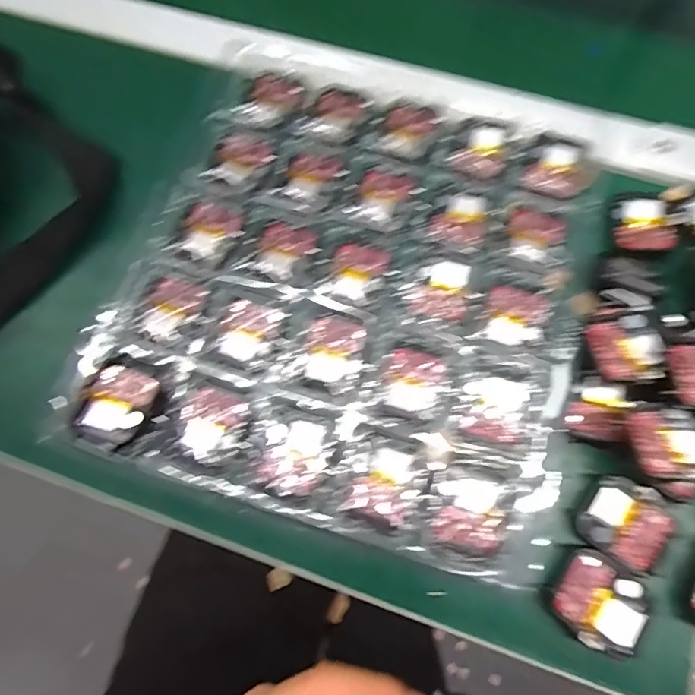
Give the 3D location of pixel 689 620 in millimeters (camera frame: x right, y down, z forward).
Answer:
(169, 134, 208)

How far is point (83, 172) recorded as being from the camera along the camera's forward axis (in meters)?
0.282

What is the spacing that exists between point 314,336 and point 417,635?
274mm

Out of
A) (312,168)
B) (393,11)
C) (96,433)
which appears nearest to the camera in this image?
(96,433)

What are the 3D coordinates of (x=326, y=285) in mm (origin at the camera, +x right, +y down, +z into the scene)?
(-12, -36, 253)

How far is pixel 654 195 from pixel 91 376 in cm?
35.8

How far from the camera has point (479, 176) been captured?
10.70 inches

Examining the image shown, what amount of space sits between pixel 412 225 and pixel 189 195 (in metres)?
0.144

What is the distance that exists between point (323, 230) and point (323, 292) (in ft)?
0.146

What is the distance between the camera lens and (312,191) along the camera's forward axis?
276 millimetres

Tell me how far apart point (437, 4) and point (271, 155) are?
1175mm

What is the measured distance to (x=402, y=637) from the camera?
0.359 meters

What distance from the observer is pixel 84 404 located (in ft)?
0.798

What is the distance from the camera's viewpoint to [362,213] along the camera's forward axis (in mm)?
267

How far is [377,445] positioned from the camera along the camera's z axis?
0.771 ft

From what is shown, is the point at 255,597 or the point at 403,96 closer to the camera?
the point at 403,96

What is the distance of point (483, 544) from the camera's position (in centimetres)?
21.2

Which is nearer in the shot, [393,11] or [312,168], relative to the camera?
[312,168]

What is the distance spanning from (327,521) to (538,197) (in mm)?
229

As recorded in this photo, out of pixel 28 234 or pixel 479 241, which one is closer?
pixel 479 241

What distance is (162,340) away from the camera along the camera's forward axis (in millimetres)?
254

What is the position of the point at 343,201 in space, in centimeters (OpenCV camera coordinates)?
(-0.2, -9.2, 27.2)

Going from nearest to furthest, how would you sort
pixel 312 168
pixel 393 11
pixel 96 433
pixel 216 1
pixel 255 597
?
1. pixel 96 433
2. pixel 312 168
3. pixel 255 597
4. pixel 216 1
5. pixel 393 11
